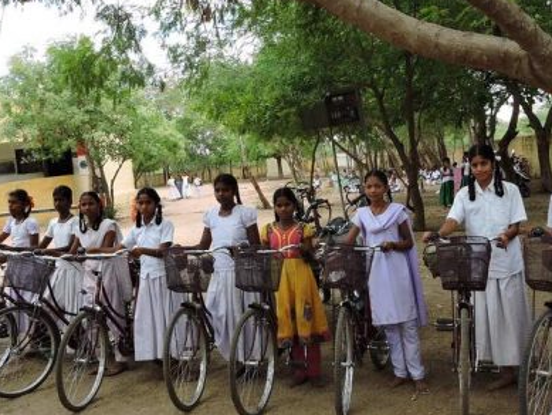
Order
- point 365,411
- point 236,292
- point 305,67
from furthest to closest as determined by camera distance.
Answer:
point 305,67, point 236,292, point 365,411

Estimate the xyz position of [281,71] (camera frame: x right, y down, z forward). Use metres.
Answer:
(0.12, -2.74, 13.68)

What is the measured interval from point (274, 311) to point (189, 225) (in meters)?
17.8

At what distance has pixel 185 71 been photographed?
12.6m

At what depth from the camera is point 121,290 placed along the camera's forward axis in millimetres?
5844

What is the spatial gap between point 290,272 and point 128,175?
3287cm

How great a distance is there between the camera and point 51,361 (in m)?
5.73

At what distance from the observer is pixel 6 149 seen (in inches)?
1241

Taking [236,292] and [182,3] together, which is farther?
[182,3]

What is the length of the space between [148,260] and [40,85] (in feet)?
58.1

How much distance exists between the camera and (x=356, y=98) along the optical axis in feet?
29.6

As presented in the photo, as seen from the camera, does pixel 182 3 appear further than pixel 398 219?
Yes

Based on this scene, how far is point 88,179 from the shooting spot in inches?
1188

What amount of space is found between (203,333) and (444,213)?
12577 mm

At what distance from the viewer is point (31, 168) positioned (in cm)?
3166

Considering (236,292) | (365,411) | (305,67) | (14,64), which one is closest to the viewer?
(365,411)

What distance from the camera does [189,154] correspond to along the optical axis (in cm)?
4673

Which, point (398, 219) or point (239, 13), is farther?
point (239, 13)

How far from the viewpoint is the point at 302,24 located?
9.73 metres

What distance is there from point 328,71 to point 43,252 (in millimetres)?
8376

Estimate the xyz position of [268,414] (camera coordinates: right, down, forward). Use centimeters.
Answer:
(-5, 142, 464)

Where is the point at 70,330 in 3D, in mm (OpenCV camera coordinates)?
(-1511, 902, 4969)

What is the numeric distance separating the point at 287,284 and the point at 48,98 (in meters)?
18.4
